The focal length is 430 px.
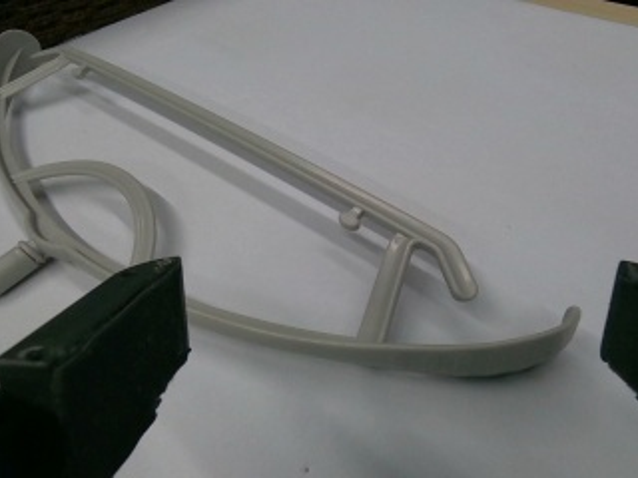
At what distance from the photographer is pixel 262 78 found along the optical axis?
313 millimetres

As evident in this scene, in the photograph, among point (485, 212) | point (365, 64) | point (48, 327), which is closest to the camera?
point (48, 327)

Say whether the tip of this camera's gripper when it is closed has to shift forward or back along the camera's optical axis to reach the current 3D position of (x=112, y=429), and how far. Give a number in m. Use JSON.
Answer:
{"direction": "back", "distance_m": 0.046}

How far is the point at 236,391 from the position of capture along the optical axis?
16.3cm

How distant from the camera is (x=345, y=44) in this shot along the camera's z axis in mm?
338

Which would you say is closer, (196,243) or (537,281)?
(537,281)

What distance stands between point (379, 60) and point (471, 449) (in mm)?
267

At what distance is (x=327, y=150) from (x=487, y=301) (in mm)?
127

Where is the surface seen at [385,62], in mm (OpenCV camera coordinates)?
(49, -129, 314)

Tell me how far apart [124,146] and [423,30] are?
0.790ft

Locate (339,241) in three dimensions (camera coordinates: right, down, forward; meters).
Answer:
(0.010, 0.001, 0.205)

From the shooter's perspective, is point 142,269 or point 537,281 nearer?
point 142,269

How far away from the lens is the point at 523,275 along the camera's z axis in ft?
0.594

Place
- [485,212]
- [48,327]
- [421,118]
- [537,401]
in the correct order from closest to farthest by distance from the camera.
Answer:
1. [48,327]
2. [537,401]
3. [485,212]
4. [421,118]

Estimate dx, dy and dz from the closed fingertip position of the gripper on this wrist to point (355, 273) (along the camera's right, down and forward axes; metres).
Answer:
(0.000, 0.009, 0.081)

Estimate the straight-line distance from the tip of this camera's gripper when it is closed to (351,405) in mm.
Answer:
68

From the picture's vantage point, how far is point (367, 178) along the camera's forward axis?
9.16 inches

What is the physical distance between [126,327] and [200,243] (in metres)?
0.149

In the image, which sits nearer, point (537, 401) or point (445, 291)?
point (537, 401)

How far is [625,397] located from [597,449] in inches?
0.92

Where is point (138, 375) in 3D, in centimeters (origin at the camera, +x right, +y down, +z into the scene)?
(-2.9, 2.2, 7.2)

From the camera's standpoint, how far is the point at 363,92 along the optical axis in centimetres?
28.9

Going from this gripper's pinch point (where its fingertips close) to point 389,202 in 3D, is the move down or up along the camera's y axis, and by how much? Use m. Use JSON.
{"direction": "up", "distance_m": 0.025}

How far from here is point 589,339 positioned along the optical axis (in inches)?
6.25

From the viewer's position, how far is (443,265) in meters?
0.185

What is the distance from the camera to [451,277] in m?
0.180
